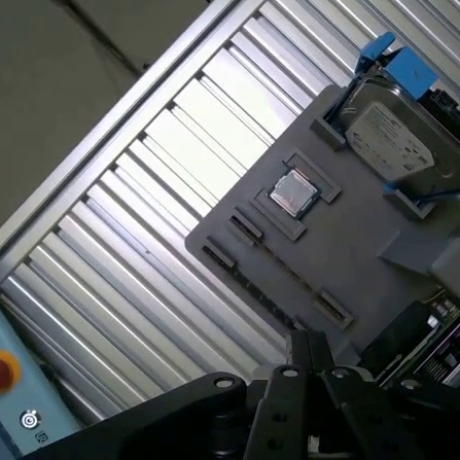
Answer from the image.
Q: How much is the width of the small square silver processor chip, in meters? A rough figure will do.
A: roughly 0.04 meters
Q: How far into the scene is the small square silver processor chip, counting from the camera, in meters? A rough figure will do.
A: roughly 0.36 meters
